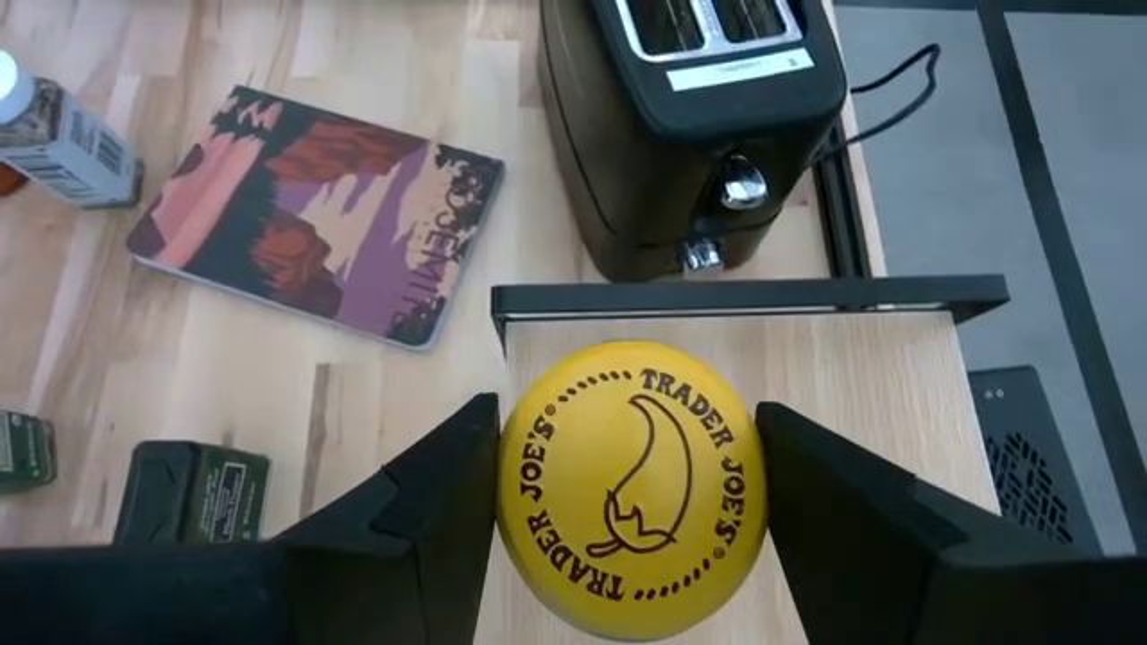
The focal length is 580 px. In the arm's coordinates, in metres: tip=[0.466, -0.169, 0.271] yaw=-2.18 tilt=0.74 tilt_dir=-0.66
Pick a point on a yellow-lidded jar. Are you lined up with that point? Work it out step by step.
Yellow-lidded jar: pixel (631, 479)
Going straight down, the gripper lands at: (632, 425)
Error right in the picture ≈ -0.002 m
Error up in the picture ≈ -0.011 m
Picture right, in the arm's axes = (cos(yaw), sin(yaw)) = (cos(-2.18), sin(-2.18)) = (-0.572, -0.820)
Picture up, in the arm's axes = (-sin(yaw), cos(yaw)) = (0.820, -0.572)
Move = error right × picture right + error up × picture up = -0.002 × (-0.572, -0.820) + (-0.011) × (0.820, -0.572) = (-0.008, 0.008) m
New position = tip + move = (0.466, -0.169) + (-0.008, 0.008) = (0.458, -0.161) m
Distance to move = √((-0.008)² + 0.008²) = 0.011 m
Lined up (within 0.02 m)? 0.011 < 0.02, so yes
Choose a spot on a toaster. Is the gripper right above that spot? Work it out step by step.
Toaster: pixel (690, 108)
Going straight down, the gripper lands at: (632, 425)
Error right in the picture ≈ 0.047 m
Error up in the picture ≈ 0.172 m
Picture right, in the arm's axes = (cos(yaw), sin(yaw)) = (cos(-2.18), sin(-2.18)) = (-0.572, -0.820)
Picture up, in the arm's axes = (-sin(yaw), cos(yaw)) = (0.820, -0.572)
Move = error right × picture right + error up × picture up = 0.047 × (-0.572, -0.820) + 0.172 × (0.820, -0.572) = (0.114, -0.137) m
New position = tip + move = (0.466, -0.169) + (0.114, -0.137) = (0.580, -0.306) m
Distance to move = √(0.114² + (-0.137)²) = 0.178 m
Lined up (within 0.02 m)? 0.178 ≥ 0.02, so no
